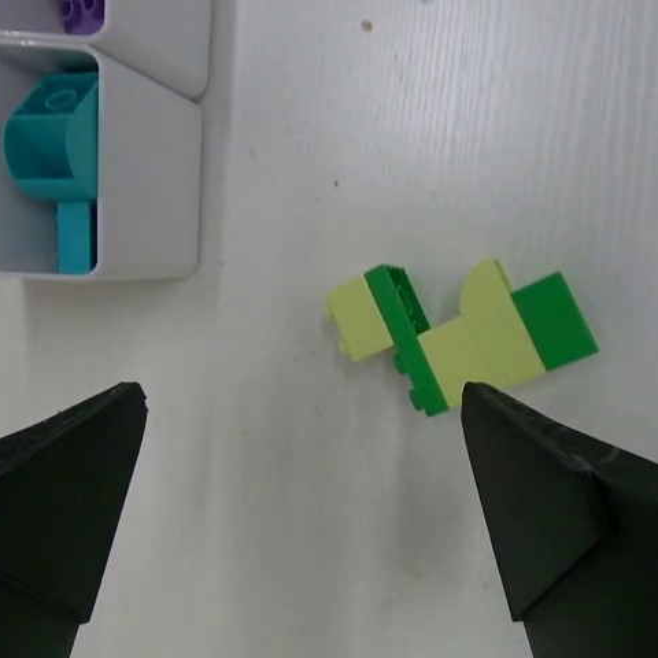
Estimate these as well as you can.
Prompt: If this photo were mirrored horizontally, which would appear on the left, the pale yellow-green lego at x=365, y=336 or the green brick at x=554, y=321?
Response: the green brick

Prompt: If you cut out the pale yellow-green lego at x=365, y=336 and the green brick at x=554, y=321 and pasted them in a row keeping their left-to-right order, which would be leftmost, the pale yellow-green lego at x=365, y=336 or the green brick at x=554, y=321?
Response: the pale yellow-green lego

